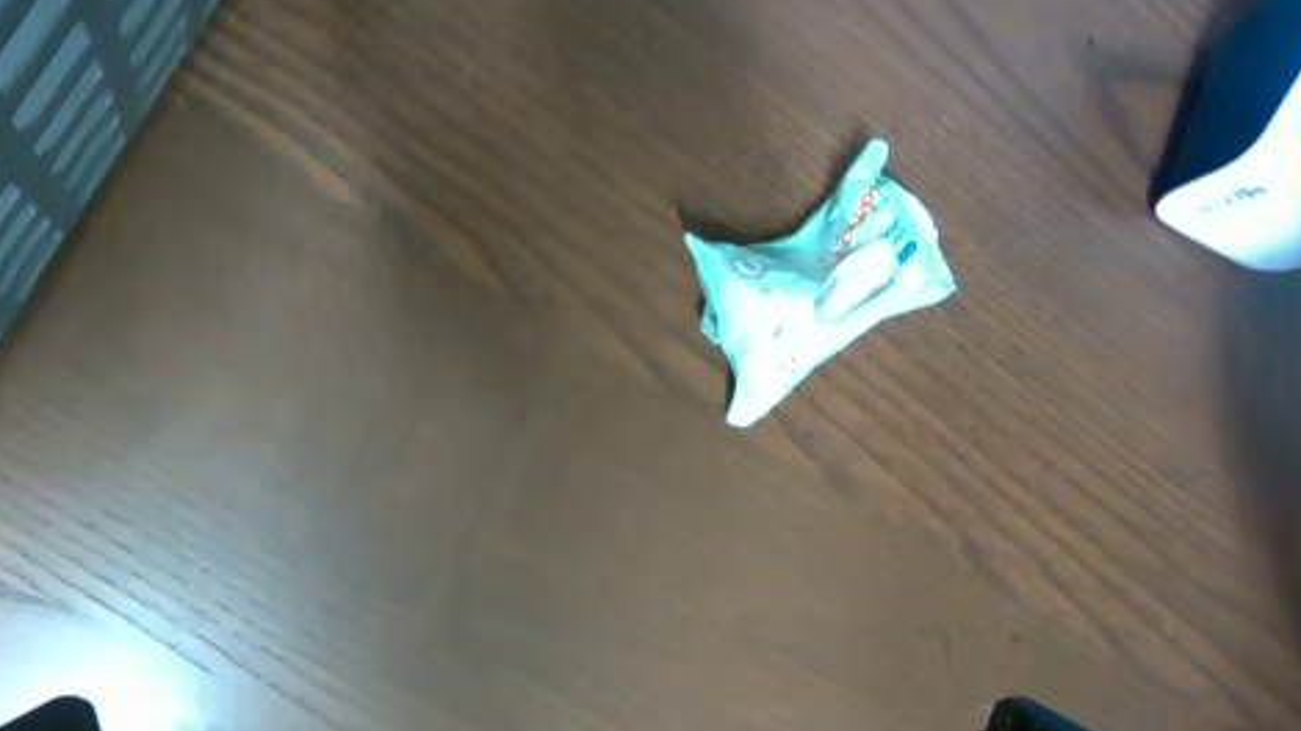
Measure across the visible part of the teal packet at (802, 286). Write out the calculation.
True size ≈ 10.7 cm
Endpoints: (706, 335), (934, 221)
Apparent size = √((934 − 706)² + (335 − 221)²) = 255 px
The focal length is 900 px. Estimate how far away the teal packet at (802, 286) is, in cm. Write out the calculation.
Distance = focal length × true size ÷ apparent size = 900 × 10.7 ÷ 255 = 37.8 cm
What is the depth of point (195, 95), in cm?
33.8
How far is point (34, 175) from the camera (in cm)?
24.2
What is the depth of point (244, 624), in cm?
34.2
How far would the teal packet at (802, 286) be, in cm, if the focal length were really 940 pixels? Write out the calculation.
Distance = focal length × true size ÷ apparent size = 940 × 10.7 ÷ 255 = 39.4 cm
